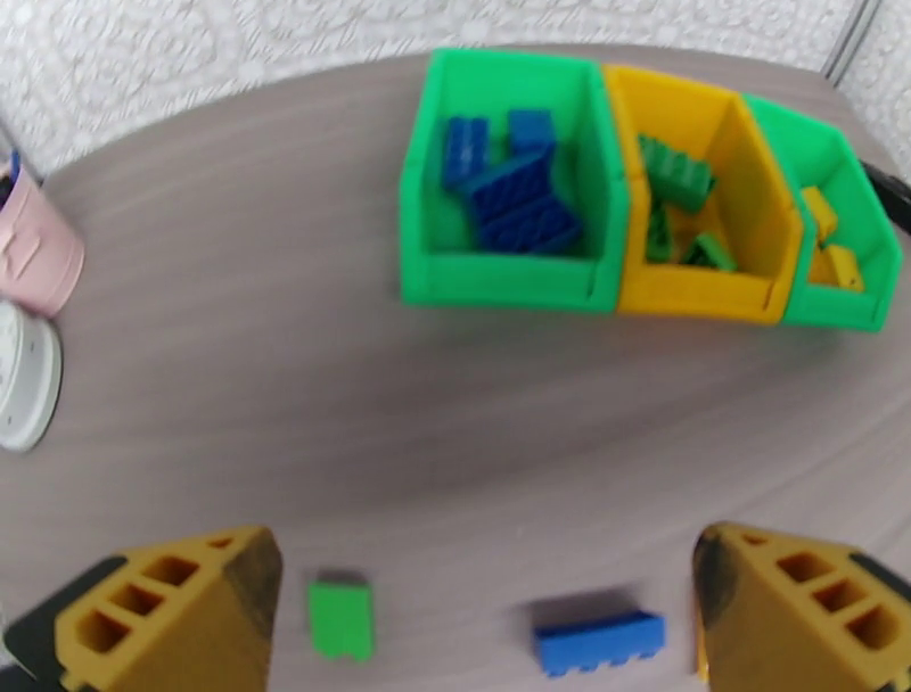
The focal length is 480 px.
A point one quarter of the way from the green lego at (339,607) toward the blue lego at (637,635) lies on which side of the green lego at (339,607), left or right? right
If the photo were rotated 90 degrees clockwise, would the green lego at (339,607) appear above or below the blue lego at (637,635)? above
